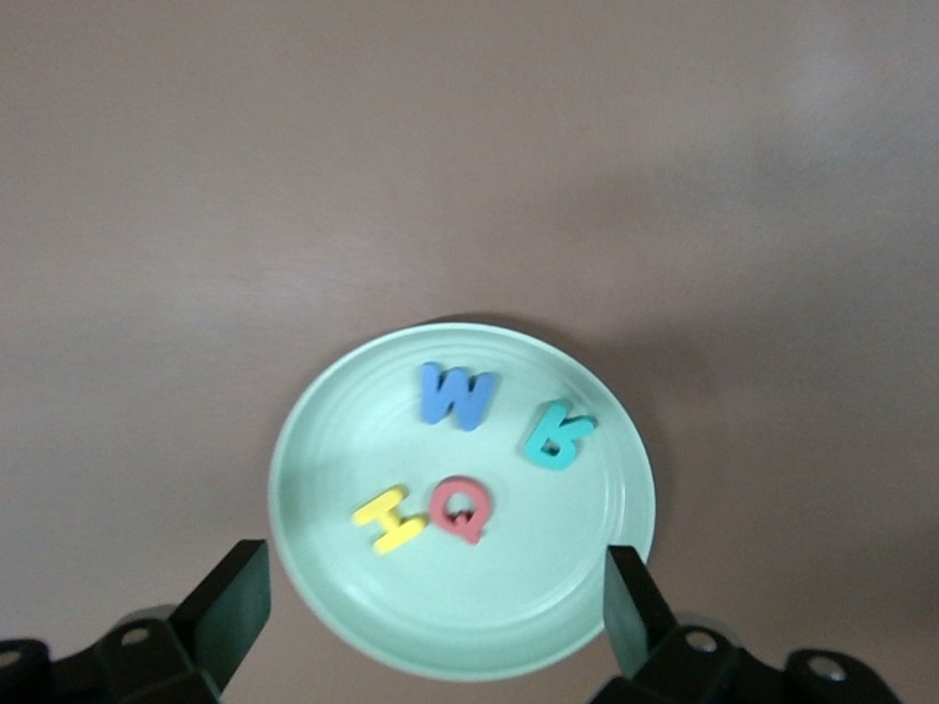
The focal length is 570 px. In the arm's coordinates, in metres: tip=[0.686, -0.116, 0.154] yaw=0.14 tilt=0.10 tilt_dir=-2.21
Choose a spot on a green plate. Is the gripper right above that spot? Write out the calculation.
Green plate: at (445, 607)
Spot straight below the gripper: (473, 431)
Gap right in the picture ≈ -0.019 m
Gap up in the picture ≈ -0.107 m
Picture right, in the arm's axes = (cos(yaw), sin(yaw)) = (cos(0.14), sin(0.14)) = (0.990, 0.140)
Picture up, in the arm's axes = (-sin(yaw), cos(yaw)) = (-0.140, 0.990)
Move = gap right · picture right + gap up · picture up = -0.019 · (0.990, 0.140) + (-0.107) · (-0.140, 0.990) = (-0.004, -0.109) m
New position = tip + move = (0.686, -0.116) + (-0.004, -0.109) = (0.682, -0.225) m
Length of the move = √((-0.004)² + (-0.109)²) = 0.109 m
Lined up (within 0.02 m)? 0.109 ≥ 0.02, so no
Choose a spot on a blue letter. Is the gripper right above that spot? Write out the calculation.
Blue letter: at (448, 392)
Spot straight below the gripper: (473, 431)
Gap right in the picture ≈ -0.013 m
Gap up in the picture ≈ 0.023 m
Picture right, in the arm's axes = (cos(yaw), sin(yaw)) = (cos(0.14), sin(0.14)) = (0.990, 0.140)
Picture up, in the arm's axes = (-sin(yaw), cos(yaw)) = (-0.140, 0.990)
Move = gap right · picture right + gap up · picture up = -0.013 · (0.990, 0.140) + 0.023 · (-0.140, 0.990) = (-0.016, 0.021) m
New position = tip + move = (0.686, -0.116) + (-0.016, 0.021) = (0.670, -0.095) m
Length of the move = √((-0.016)² + 0.021²) = 0.026 m
Lined up (within 0.02 m)? 0.026 ≥ 0.02, so no
